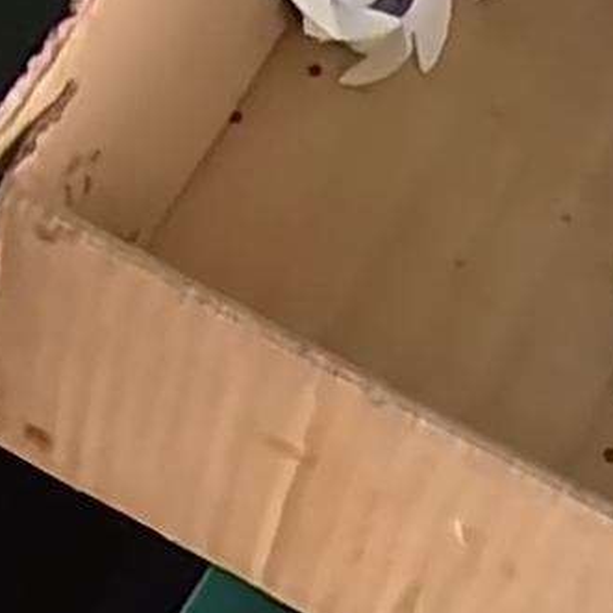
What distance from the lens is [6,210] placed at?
0.917ft

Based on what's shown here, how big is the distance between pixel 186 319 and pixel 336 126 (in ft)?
0.487

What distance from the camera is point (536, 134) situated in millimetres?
389

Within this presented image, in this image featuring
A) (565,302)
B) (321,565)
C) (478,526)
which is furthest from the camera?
(565,302)

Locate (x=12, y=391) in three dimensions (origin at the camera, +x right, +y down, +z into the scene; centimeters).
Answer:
(-6.8, 1.9, 31.0)

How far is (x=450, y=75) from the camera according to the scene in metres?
0.404

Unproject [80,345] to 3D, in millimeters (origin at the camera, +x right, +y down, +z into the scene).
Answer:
(-48, 8, 289)

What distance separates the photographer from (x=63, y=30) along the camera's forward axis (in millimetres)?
289

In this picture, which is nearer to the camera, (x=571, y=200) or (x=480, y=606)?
(x=480, y=606)

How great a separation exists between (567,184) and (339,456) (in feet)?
0.493

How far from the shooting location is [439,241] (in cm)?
38.8

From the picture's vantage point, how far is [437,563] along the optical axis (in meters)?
0.278

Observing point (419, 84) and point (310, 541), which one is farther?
point (419, 84)

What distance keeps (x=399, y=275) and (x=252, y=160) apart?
2.30 inches

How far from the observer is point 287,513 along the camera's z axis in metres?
0.288

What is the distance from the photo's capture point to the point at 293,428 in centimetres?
27.2

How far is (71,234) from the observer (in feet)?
0.897

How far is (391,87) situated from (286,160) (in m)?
0.039

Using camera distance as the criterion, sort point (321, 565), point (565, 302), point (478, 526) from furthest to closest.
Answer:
1. point (565, 302)
2. point (321, 565)
3. point (478, 526)

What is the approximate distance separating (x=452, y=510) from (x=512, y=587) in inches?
0.81

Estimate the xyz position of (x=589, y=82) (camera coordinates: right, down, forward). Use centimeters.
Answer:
(8.6, -6.8, 39.8)

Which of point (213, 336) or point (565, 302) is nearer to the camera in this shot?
point (213, 336)

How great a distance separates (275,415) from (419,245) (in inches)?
5.08
